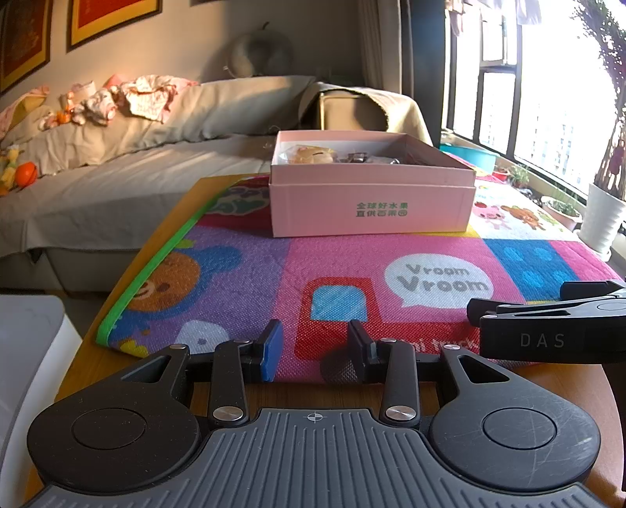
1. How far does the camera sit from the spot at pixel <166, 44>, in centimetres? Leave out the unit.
111.0
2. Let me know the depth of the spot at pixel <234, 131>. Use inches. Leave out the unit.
46.8
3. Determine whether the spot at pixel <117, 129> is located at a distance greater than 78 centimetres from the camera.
yes
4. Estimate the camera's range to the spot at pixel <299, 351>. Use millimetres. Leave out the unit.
163
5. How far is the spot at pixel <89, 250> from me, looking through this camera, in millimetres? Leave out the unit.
784
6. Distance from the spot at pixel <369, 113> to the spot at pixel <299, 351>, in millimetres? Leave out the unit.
660
